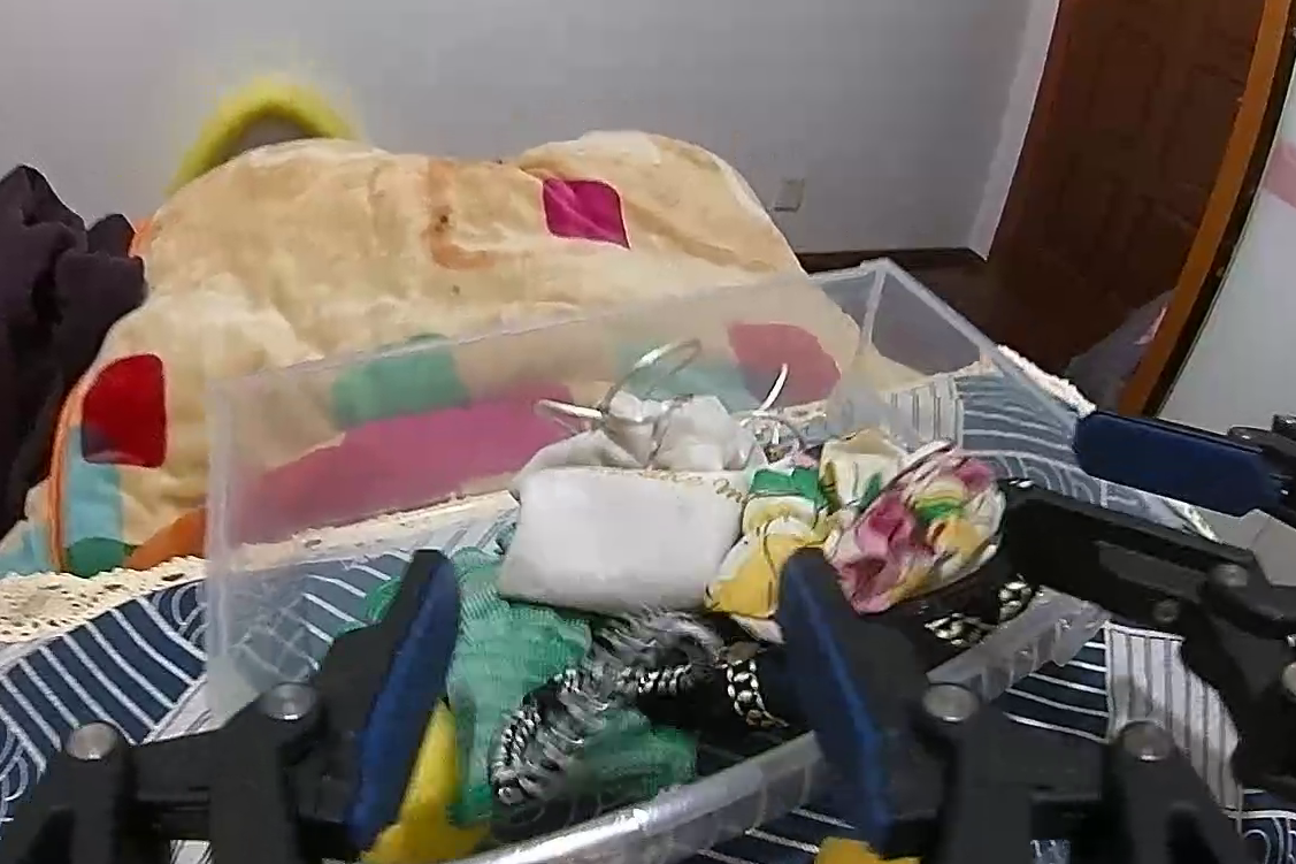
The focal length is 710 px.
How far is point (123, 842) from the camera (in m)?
0.05
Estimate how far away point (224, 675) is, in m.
0.12
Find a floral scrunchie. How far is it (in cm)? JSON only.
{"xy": [898, 517], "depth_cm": 15.1}
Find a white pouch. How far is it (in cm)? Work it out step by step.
Position in the image: (622, 530)
Opposite edges: (515, 535), (729, 549)
Size in pixels = sqrt((729 - 515)**2 + (549 - 535)**2) = 214 px
Real size ~ 5.6 cm
Distance = focal length * real size / size in pixels = 710 * 5.6 / 214 = 18.6 cm
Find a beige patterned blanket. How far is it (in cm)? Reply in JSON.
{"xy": [450, 241], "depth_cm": 60.4}
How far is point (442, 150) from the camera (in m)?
1.38
